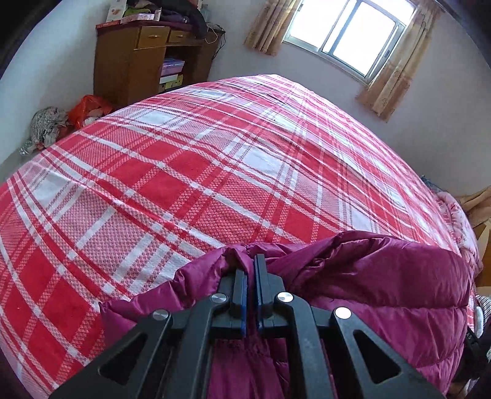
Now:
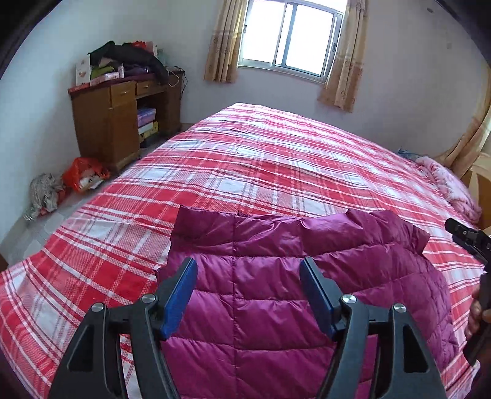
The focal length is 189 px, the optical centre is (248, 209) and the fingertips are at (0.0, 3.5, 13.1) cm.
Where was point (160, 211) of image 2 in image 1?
[142, 176]
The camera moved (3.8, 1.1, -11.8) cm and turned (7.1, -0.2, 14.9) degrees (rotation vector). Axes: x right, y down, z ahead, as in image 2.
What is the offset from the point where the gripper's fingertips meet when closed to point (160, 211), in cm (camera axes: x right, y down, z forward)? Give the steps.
Same point in image 1: (142, 176)
Lens distortion: too large to triangulate
Depth ≈ 26.4 cm
Right of the camera ≈ -13.2 cm
Down from the camera ≈ 0.2 cm
From the fingertips = (right, down, depth) − fingertips = (-13.2, 0.2, 26.4) − (0.0, 3.5, 13.1) = (-13.2, -3.3, 13.3) cm
Is that point where the fingertips would close? no
